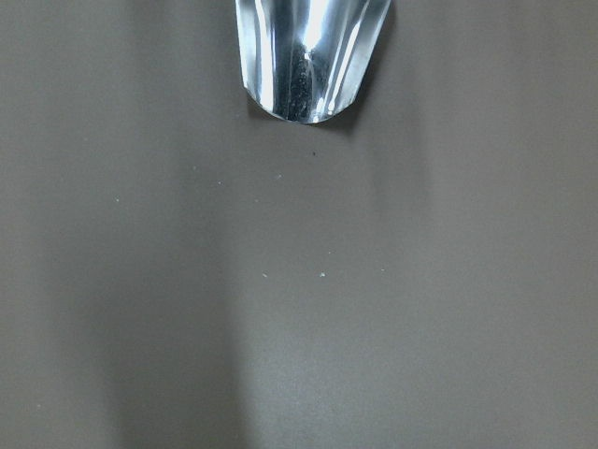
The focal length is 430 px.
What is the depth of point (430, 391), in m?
0.289
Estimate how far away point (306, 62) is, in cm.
25.7
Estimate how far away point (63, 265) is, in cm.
28.1
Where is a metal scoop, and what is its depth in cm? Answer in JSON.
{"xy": [306, 49], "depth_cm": 25.5}
